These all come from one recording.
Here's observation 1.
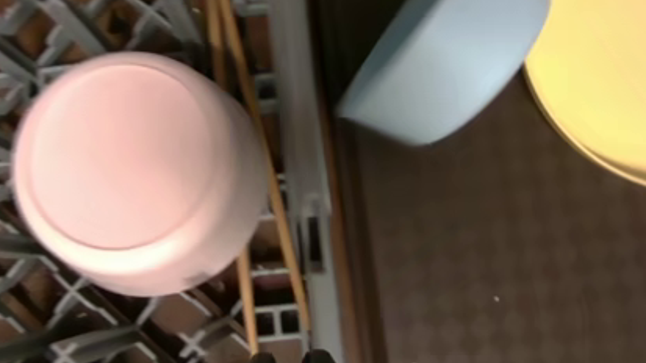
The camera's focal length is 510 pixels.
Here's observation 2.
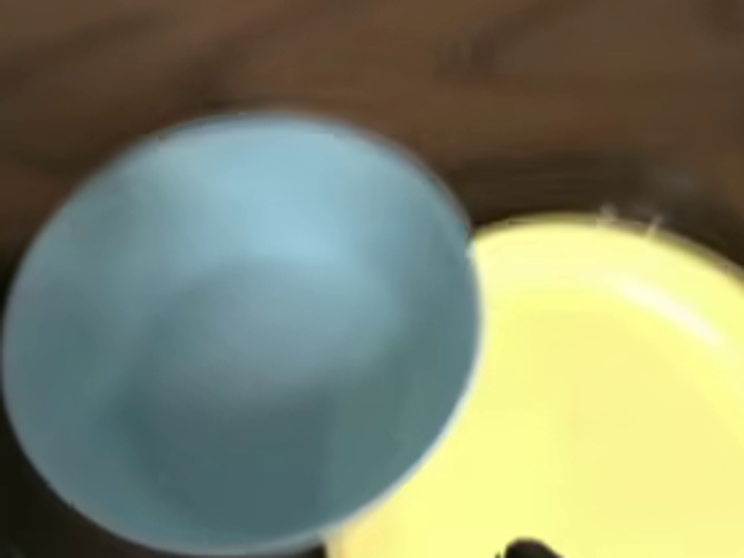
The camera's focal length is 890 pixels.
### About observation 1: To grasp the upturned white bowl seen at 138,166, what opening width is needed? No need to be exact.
It's about 108 mm across.

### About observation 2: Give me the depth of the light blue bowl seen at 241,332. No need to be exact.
I'd estimate 266 mm.

